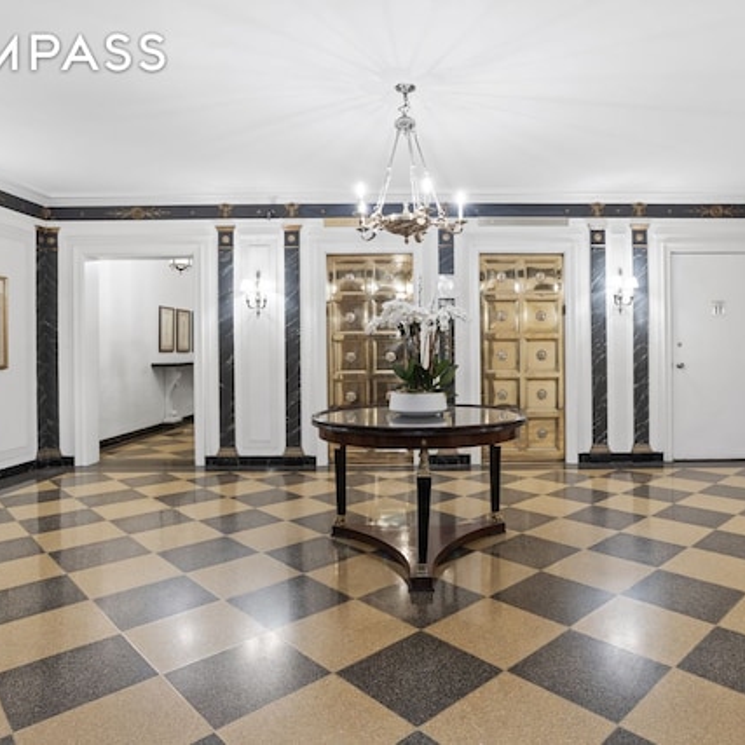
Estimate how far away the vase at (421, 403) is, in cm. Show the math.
Endpoints: (388, 402), (447, 405)
Actual size ≈ 35.7 cm
Size in the image = √((447 - 388)² + (405 - 402)²) = 59 px
Focal length ≈ 620 px
Distance from the camera = focal length × actual size / size in the image = 620 × 35.7 / 59 = 375.2 cm
